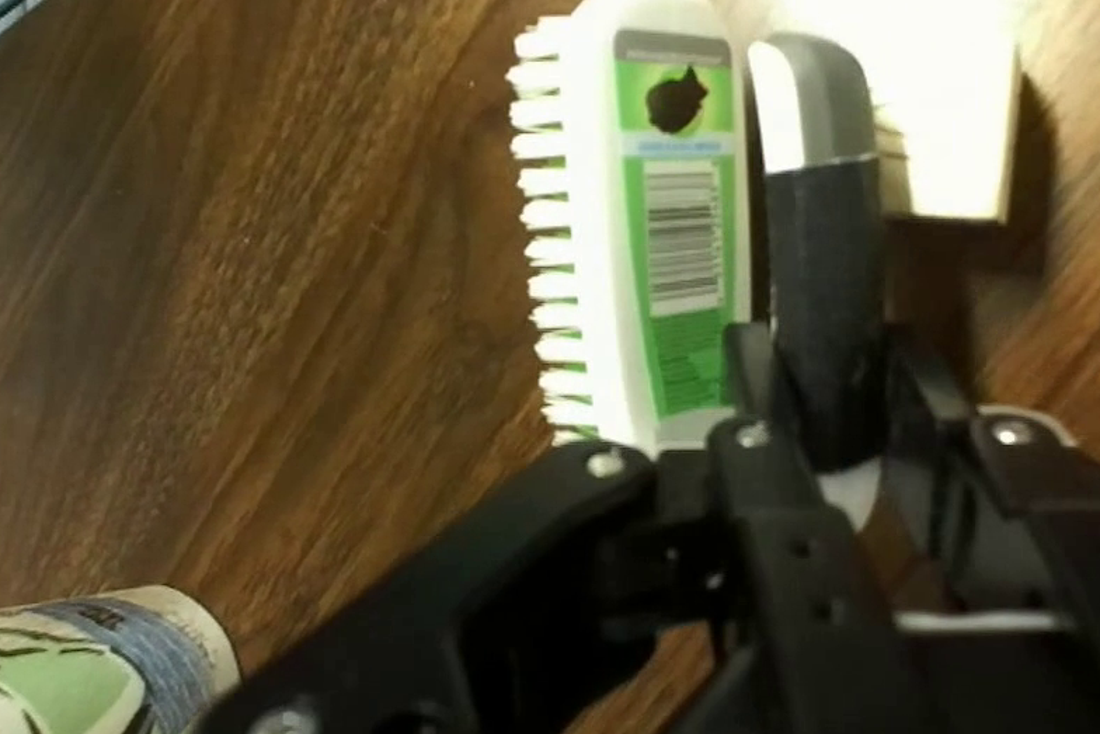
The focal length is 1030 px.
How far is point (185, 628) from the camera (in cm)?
25.9
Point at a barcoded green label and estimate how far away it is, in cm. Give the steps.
Position in the image: (672, 68)
Edges: (673, 36), (701, 408)
Size in pixels = √((701 - 673)² + (408 - 36)²) = 373 px
True size ≈ 6.5 cm
Distance = focal length · true size / size in pixels = 1030 · 6.5 / 373 = 17.9 cm
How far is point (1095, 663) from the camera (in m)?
0.084
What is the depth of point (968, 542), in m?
0.128
